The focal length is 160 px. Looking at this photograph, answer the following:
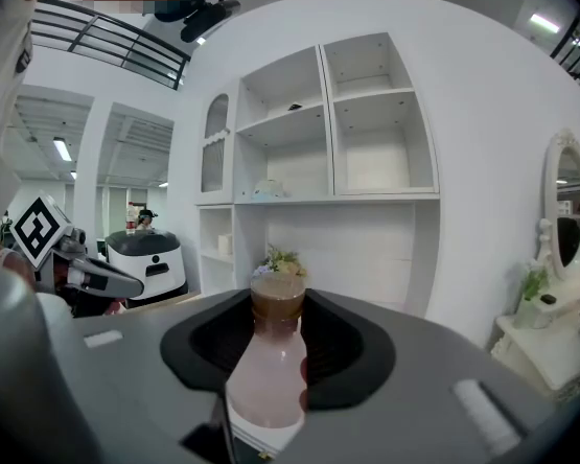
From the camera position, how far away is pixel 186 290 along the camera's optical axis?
1.009 meters

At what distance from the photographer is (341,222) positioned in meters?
0.659

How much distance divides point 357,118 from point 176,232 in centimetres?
165.3

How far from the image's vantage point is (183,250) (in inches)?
50.02

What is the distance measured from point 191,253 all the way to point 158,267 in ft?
1.232

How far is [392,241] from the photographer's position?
0.574 m

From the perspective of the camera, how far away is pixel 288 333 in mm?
101

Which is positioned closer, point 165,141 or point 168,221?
point 168,221

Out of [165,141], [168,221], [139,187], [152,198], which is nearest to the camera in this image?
[168,221]

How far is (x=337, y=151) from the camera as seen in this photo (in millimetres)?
409

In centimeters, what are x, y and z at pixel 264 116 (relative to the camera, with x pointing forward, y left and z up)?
(70.5, 13.1, 61.1)

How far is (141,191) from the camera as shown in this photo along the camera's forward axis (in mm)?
4461

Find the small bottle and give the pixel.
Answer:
(262,369)

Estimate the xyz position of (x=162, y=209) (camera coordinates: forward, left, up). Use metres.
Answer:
(4.520, 4.417, 0.701)

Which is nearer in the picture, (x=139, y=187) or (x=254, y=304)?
(x=254, y=304)

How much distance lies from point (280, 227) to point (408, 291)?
64.6 centimetres

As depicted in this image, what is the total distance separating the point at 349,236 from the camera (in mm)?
651

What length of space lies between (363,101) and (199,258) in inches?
38.00
